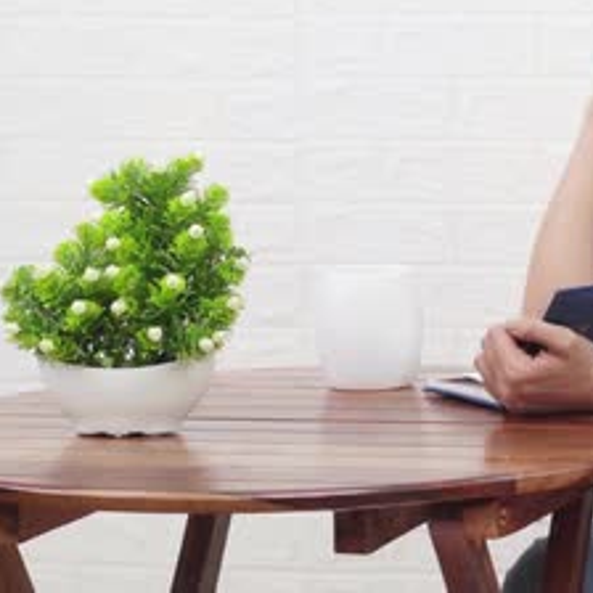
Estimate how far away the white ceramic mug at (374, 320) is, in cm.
263.5
